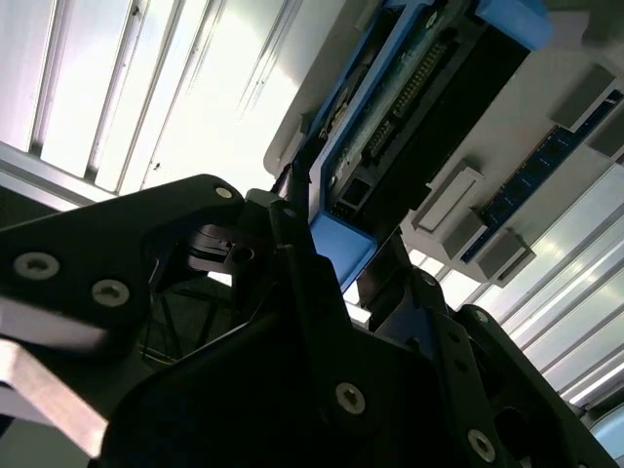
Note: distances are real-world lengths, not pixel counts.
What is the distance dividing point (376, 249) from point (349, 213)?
0.56 inches

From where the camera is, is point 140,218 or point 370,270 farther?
point 370,270

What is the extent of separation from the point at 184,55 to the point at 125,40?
3.7cm

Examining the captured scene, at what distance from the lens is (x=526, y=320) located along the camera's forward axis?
13.56 inches

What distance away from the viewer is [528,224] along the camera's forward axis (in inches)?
11.36

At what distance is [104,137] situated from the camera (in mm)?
270

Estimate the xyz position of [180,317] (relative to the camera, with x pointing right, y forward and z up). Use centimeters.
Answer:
(-45.0, 134.5, -29.7)

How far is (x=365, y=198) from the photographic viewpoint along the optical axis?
11.4 centimetres

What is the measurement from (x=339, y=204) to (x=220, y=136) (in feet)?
0.580

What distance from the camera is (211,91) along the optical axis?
0.252 meters

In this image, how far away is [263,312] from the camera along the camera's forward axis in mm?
87

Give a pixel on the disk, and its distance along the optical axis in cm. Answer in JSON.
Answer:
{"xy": [409, 106], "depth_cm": 10.3}

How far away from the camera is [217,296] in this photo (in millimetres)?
1313

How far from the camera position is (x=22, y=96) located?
255 mm

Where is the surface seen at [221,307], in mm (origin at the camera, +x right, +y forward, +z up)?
(-305, 1337, -260)

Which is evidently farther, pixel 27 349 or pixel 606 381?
pixel 606 381

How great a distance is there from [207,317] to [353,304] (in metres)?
1.077

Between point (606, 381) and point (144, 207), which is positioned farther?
point (606, 381)
